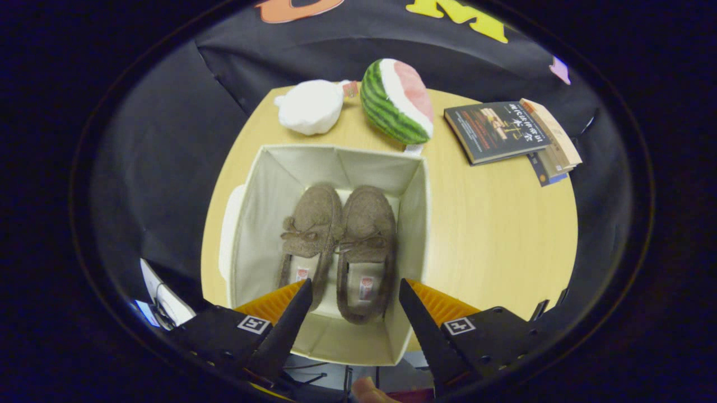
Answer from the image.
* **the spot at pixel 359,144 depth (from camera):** 37.6 cm
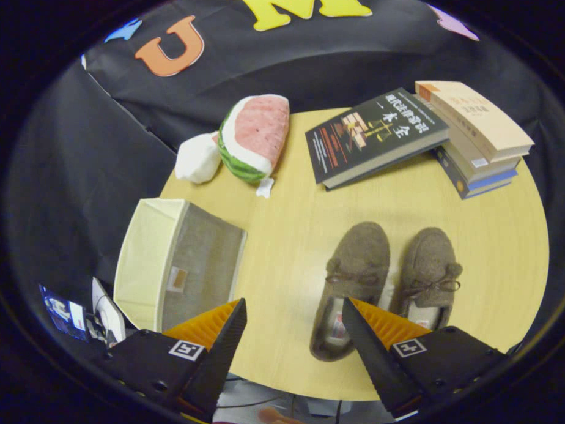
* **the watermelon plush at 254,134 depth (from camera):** 38.2 cm
